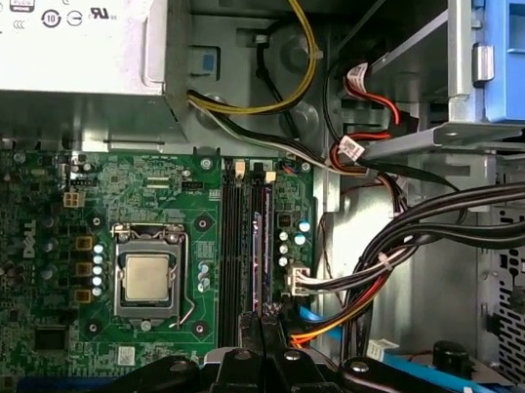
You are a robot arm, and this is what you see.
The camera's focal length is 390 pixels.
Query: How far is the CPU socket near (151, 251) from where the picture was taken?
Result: 27 cm.
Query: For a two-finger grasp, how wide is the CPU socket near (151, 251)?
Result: 5 cm.
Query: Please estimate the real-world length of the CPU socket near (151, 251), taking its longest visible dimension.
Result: 7 cm.
